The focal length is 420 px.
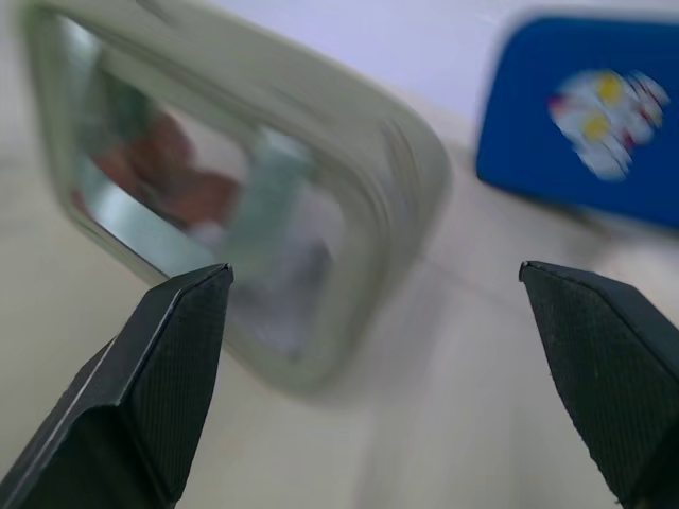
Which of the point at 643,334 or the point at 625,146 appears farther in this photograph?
the point at 625,146

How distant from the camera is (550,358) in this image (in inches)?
3.49

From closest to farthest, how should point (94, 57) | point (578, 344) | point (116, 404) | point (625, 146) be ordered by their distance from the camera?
1. point (116, 404)
2. point (578, 344)
3. point (94, 57)
4. point (625, 146)

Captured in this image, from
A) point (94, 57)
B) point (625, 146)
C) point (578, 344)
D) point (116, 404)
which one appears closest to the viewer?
point (116, 404)

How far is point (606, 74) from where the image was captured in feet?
1.264

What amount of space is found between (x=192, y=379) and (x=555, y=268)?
7.8 centimetres

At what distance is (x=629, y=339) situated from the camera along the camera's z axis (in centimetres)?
6.5

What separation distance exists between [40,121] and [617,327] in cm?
28.1

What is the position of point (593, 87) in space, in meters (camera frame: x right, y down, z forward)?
(0.245, -0.158, 0.393)

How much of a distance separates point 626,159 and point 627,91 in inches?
2.49

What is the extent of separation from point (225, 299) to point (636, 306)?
8.1cm

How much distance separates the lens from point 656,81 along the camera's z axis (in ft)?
1.215

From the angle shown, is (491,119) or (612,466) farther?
(491,119)

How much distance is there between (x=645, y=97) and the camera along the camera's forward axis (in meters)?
0.379

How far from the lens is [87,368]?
2.40 inches

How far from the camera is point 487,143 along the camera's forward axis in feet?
1.498

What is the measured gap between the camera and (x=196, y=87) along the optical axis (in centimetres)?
16.5

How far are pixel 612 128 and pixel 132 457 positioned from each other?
0.476 metres

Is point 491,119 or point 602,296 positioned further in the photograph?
point 491,119

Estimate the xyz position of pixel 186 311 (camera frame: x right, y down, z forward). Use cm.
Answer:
(-2.6, 1.0, 7.3)

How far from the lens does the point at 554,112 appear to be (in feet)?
1.366

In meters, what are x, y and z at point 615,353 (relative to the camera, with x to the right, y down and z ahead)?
(0.046, 0.016, 0.068)

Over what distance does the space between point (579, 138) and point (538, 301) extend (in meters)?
0.398
